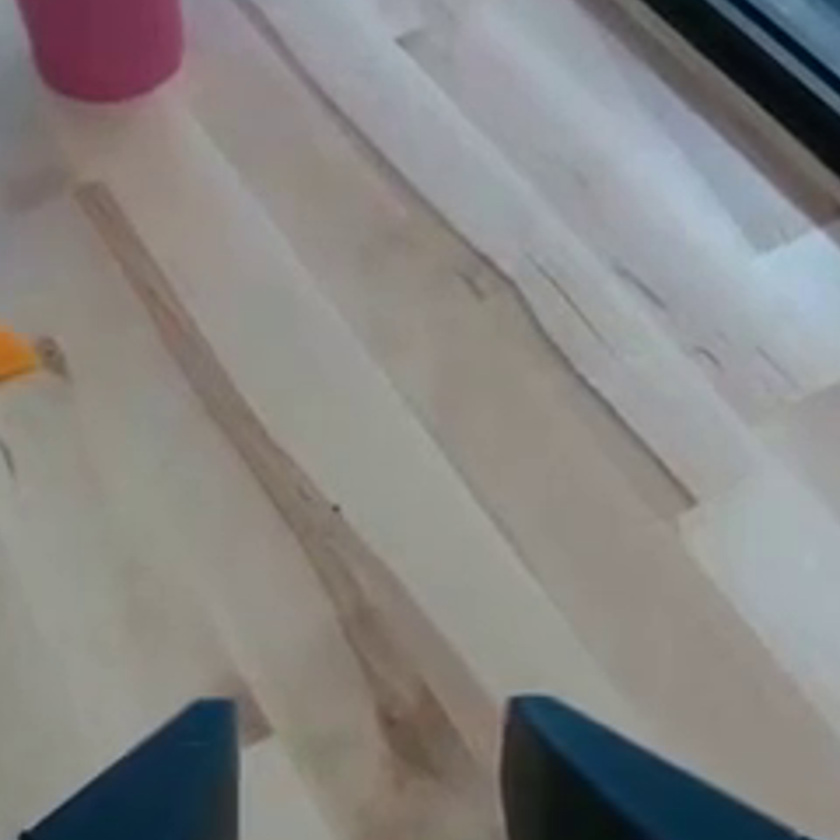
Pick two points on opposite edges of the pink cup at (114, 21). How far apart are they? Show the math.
Real span ≈ 5.7 cm
Endpoints: (26, 21), (180, 21)
Span in the image = 180 - 26 = 154 px
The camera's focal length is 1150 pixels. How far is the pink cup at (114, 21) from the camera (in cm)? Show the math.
Depth = focal length × real span / span in the image = 1150 × 5.7 / 154 = 42.6 cm
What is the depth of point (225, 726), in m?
0.098
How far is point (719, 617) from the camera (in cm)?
32.3
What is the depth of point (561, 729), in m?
0.098
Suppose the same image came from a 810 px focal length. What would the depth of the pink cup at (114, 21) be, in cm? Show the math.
Depth = focal length × real span / span in the image = 810 × 5.7 / 154 = 30.0 cm
